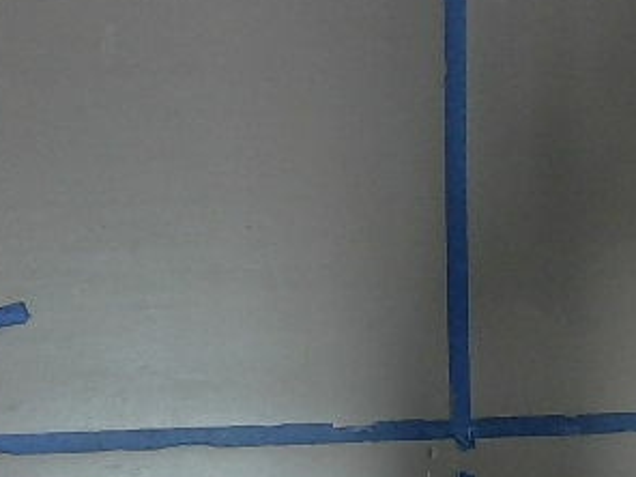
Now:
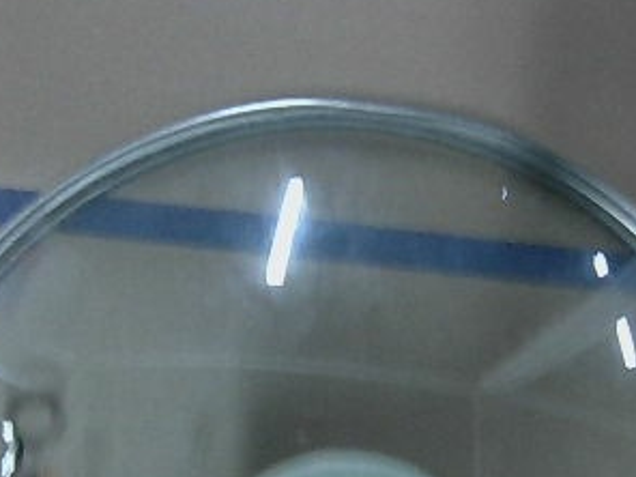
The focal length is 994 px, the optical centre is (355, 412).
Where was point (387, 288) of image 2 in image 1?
out of view
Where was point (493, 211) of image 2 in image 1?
out of view
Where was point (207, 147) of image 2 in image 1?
out of view
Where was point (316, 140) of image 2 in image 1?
out of view
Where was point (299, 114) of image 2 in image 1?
out of view
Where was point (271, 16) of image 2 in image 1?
out of view
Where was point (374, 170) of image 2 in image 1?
out of view
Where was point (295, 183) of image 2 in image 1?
out of view
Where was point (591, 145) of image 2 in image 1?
out of view
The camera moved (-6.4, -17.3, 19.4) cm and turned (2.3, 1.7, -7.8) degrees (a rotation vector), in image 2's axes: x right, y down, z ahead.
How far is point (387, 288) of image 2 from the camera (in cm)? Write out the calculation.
Match in image 1: out of view, so can't triangulate
Depth ≈ 25.0 cm
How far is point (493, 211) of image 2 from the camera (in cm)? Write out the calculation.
Match in image 1: out of view, so can't triangulate
Depth ≈ 24.8 cm
